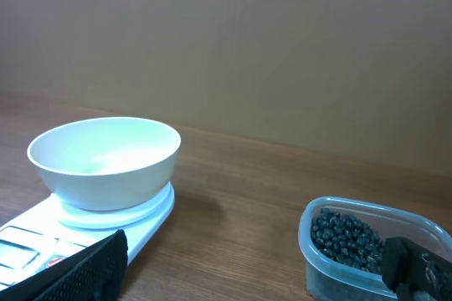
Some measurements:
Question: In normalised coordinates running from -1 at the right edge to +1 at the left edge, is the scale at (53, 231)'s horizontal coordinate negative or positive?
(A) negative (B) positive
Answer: B

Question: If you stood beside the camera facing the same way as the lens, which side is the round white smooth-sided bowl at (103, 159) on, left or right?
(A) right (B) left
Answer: B

